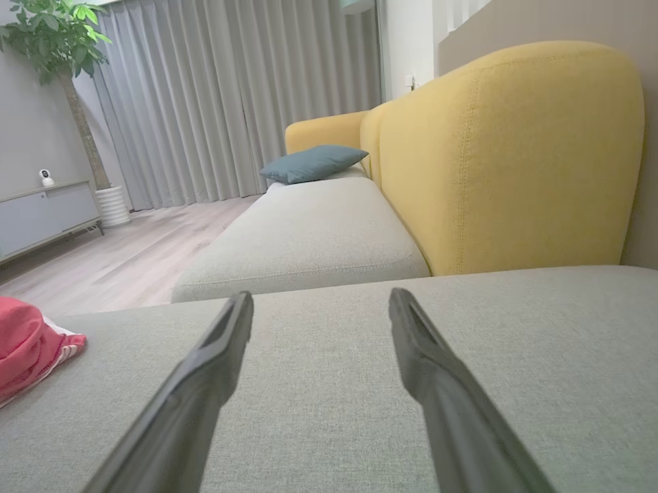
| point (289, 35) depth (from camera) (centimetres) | 343.3 |
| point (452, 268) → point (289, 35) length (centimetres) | 355.4 |
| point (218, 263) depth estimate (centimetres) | 73.2 |
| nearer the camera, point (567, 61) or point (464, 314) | point (464, 314) |
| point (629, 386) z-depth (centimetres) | 25.4 |
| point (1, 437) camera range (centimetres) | 27.5 |
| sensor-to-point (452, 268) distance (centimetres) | 64.0 |
